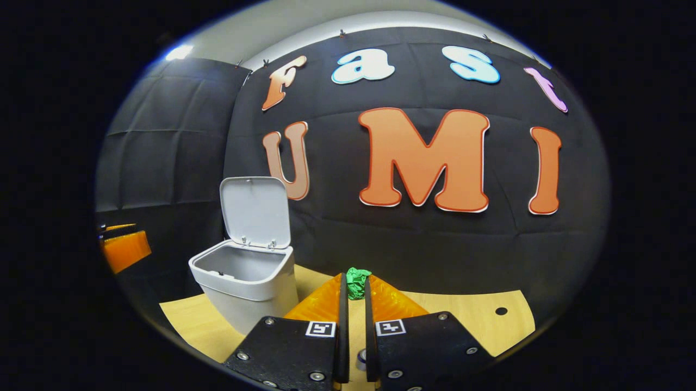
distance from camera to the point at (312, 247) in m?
Approximately 0.67 m.
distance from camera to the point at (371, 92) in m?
Approximately 0.46 m.
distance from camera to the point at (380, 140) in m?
Approximately 0.47 m.
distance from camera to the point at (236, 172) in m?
Approximately 0.77 m.
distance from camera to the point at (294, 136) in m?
Approximately 0.56 m.
